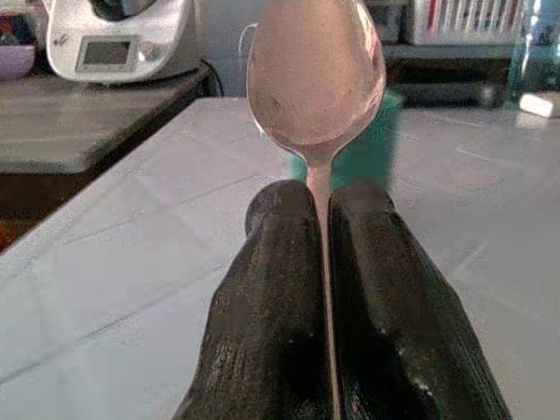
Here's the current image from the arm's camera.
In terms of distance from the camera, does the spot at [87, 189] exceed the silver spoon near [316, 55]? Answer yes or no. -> yes
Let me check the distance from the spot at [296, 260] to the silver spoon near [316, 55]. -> 79 millimeters
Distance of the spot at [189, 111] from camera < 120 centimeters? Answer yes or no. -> yes
